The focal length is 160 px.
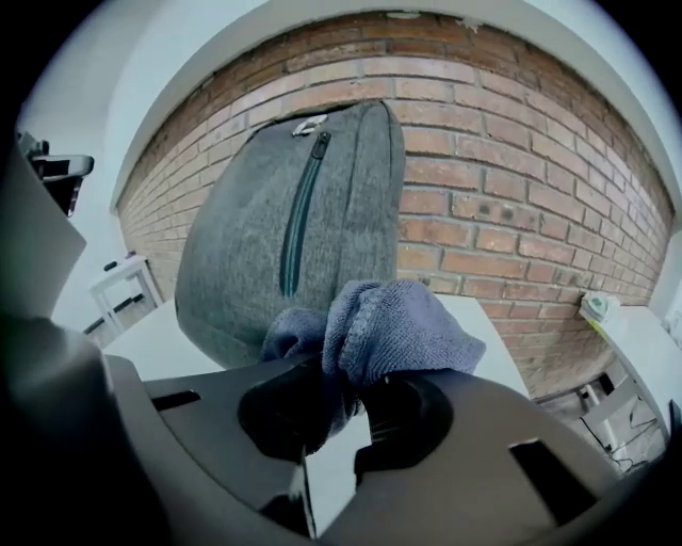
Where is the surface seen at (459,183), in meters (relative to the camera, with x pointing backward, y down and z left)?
(-0.253, -0.168, -0.217)

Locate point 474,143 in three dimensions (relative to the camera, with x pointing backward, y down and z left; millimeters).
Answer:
(-211, -244, -244)

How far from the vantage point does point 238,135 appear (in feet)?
1.011

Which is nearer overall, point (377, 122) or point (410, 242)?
point (377, 122)

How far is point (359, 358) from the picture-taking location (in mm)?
78

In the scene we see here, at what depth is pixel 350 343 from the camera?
0.260 feet

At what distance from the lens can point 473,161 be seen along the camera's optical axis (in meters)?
0.227

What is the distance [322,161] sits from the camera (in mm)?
129

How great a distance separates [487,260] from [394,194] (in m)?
0.310

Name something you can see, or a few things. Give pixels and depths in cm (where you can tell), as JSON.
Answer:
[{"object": "backpack", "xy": [278, 214]}, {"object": "green zip", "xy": [301, 214]}, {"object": "bunched blue cloth", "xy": [403, 319], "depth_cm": 7.8}]

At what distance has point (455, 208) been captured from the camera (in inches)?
10.78

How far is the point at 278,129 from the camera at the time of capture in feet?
0.701

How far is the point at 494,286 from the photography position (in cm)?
30.6

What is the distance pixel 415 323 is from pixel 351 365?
0.040m

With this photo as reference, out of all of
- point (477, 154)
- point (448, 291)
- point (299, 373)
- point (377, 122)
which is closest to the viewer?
point (299, 373)

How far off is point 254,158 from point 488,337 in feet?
1.529

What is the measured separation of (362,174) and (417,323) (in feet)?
0.427

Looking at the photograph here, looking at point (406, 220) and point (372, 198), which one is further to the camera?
point (406, 220)
